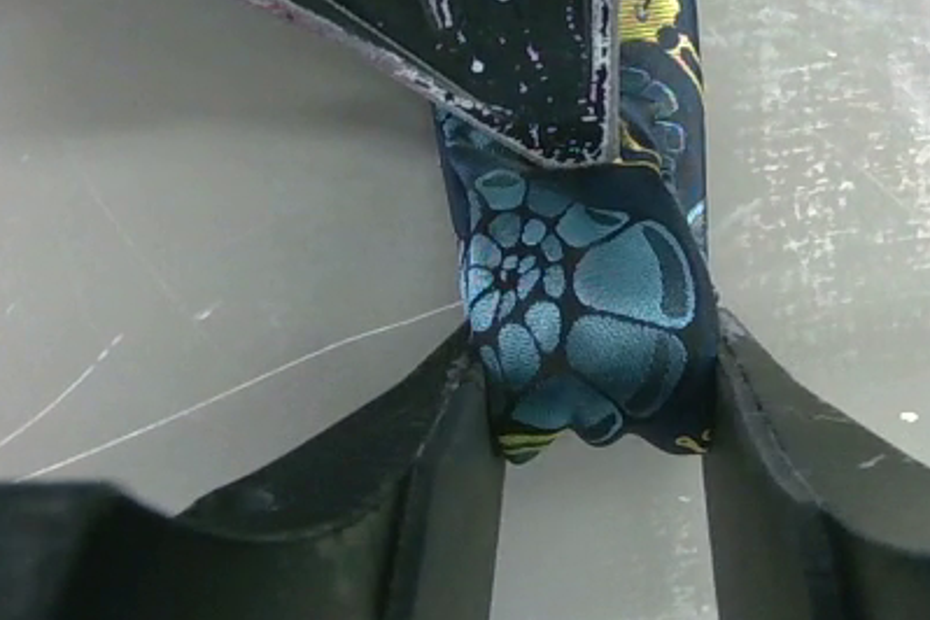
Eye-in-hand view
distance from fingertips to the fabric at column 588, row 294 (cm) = 3.2
